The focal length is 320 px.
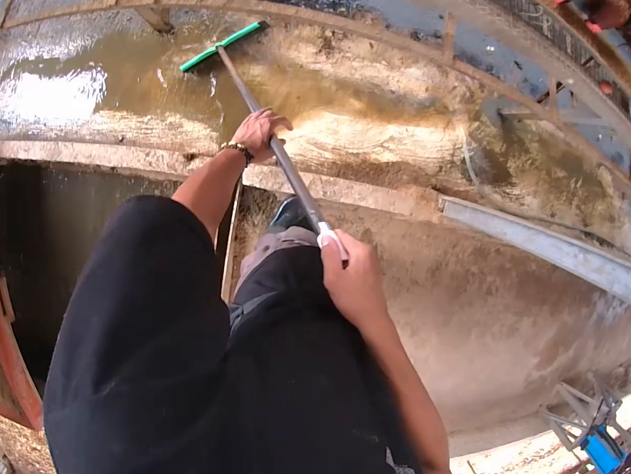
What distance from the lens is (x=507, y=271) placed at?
1533mm

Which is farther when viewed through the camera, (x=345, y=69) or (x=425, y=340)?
(x=425, y=340)

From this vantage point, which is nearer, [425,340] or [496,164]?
[496,164]

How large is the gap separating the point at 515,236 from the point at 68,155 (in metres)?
1.523

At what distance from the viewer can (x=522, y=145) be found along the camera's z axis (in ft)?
4.524

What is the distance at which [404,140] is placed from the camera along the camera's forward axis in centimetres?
130.4

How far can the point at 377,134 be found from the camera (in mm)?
1279

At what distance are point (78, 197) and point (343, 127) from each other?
1241 millimetres

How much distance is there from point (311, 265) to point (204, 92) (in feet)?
3.409

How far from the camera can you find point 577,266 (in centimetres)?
52.2

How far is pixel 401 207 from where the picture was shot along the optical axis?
3.745 feet

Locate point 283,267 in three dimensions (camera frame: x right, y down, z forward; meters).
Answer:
(-0.048, 0.045, 0.471)

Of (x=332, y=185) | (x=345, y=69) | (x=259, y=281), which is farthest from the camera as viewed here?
(x=345, y=69)

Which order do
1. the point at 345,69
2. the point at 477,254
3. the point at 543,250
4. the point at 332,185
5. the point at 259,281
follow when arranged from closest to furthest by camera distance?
the point at 259,281 < the point at 543,250 < the point at 332,185 < the point at 345,69 < the point at 477,254

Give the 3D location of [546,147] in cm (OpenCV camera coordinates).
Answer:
(135.3, -53.4, 143.2)

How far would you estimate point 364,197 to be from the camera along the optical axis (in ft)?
3.606

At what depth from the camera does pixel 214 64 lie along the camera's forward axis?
42.77 inches

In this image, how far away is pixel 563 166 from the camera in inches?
59.32

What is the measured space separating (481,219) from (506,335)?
1.160 m

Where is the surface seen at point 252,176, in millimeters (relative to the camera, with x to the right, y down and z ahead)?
(-210, -203, 1032)

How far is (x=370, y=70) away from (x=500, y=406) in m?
2.327

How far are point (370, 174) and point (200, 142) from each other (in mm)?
706

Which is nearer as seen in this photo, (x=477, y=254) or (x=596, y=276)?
(x=596, y=276)
